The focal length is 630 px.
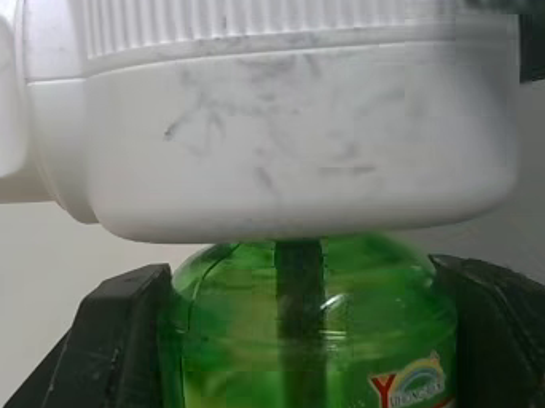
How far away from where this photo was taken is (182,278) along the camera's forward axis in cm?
8.8

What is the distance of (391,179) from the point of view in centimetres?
6.3

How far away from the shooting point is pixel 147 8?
62mm

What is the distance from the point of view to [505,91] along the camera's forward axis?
0.067m

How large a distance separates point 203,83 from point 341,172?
1.6cm

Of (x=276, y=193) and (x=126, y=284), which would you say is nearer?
(x=276, y=193)

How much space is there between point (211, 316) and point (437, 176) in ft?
0.111

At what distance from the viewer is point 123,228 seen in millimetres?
69

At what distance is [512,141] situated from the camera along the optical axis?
0.068m

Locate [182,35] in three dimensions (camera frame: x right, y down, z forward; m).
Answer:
(-0.009, -0.016, 0.062)

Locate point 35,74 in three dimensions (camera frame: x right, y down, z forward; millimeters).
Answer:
(-27, -15, 71)

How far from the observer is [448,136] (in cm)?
6.4

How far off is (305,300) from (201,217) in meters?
0.020

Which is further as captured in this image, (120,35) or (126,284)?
(126,284)

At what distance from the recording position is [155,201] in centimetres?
6.5
